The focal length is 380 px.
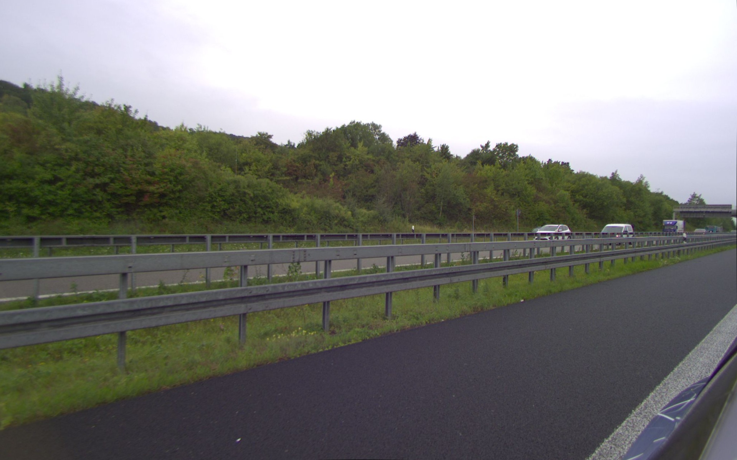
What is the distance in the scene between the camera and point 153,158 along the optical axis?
64.9 feet

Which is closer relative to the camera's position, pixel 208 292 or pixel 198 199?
pixel 208 292

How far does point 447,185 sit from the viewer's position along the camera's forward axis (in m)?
58.8

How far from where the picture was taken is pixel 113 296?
658 cm

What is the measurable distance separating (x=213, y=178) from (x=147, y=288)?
49.1ft

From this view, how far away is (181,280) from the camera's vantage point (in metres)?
7.39

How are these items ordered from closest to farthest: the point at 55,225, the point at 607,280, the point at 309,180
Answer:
the point at 607,280, the point at 55,225, the point at 309,180

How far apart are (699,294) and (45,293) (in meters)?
13.8

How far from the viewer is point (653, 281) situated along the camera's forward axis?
10.5m

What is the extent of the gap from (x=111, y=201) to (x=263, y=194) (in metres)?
7.75

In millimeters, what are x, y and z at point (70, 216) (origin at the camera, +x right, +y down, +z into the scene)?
(-13250, -389, 17205)

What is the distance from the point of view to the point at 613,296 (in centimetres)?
840

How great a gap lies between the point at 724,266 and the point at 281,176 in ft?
158

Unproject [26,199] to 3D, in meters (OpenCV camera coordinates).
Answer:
(-14.32, -1.07, 16.20)

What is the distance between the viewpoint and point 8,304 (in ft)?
19.1

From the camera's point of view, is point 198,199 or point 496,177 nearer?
point 198,199

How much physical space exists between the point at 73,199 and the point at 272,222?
32.3 feet

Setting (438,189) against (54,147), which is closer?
(54,147)

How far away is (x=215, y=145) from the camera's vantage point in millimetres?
49342

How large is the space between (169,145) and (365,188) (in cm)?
3760

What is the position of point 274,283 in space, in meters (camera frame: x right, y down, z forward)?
(-1.97, 1.24, 8.44)

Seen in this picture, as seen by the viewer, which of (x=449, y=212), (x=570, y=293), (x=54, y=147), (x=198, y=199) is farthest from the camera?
(x=449, y=212)

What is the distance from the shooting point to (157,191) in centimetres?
1908
